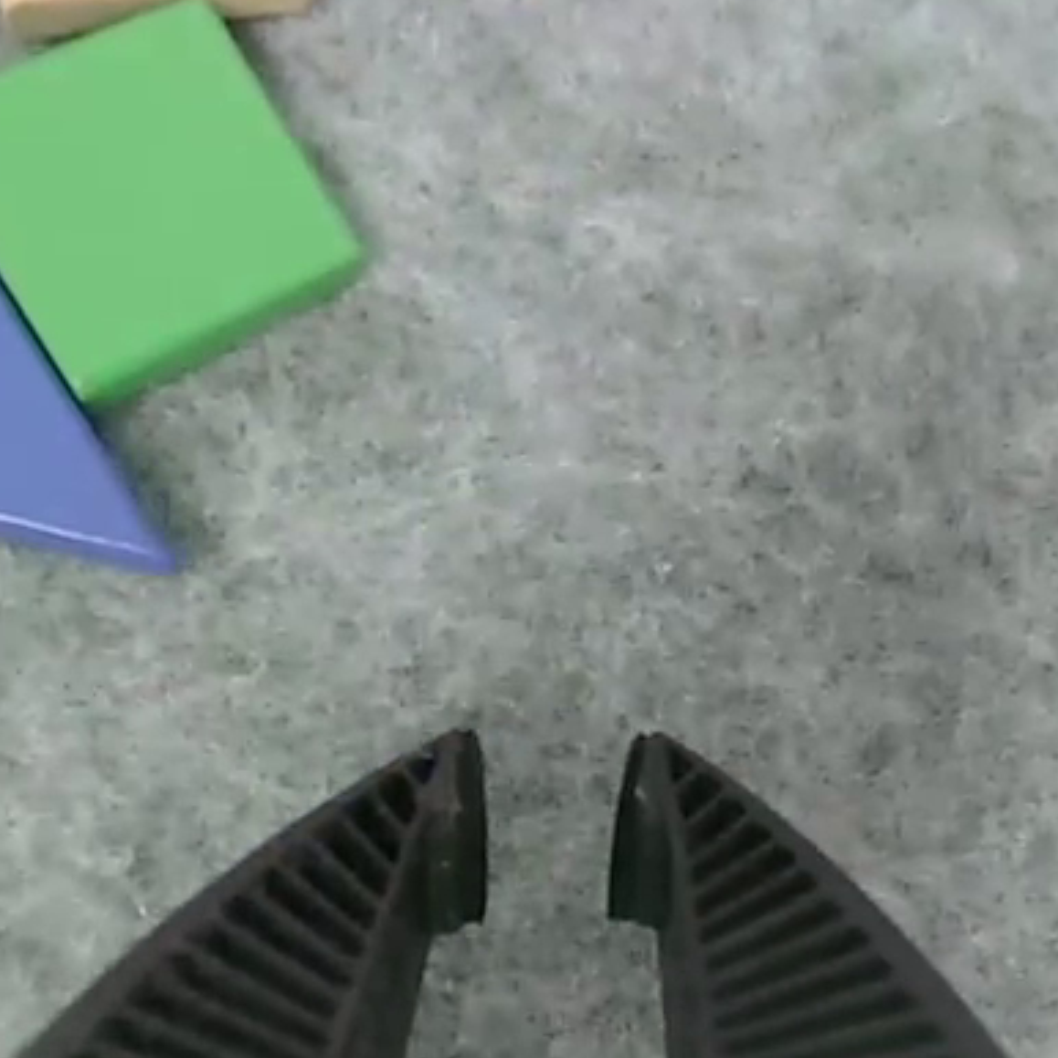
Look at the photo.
width across the green square at <130, 193>	3.5 centimeters
